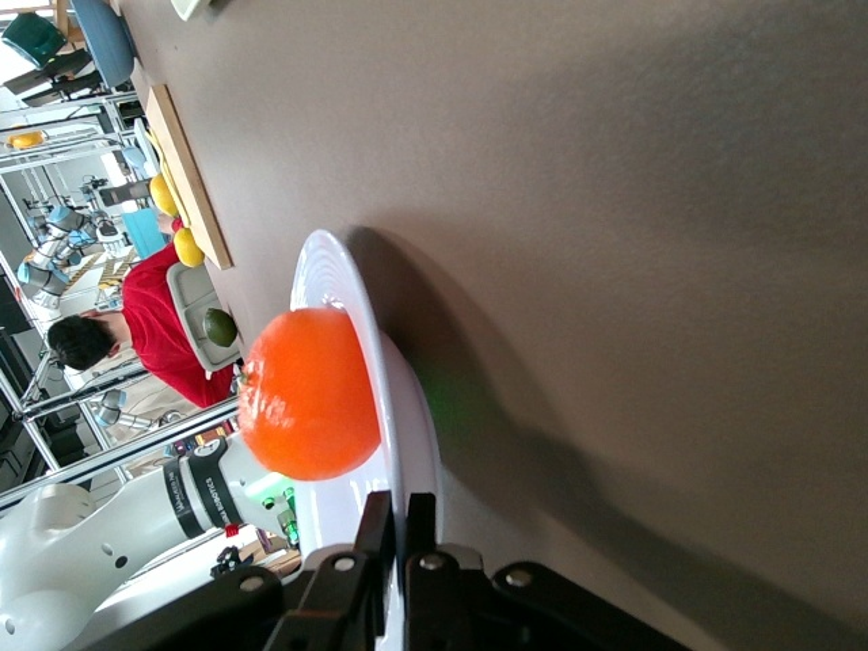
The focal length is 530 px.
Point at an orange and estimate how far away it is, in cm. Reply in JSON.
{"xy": [305, 399], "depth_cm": 18.3}
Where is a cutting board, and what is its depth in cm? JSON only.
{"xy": [164, 122], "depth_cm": 65.5}
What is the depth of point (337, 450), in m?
0.191
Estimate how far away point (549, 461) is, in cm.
15.8
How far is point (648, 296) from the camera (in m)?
0.101
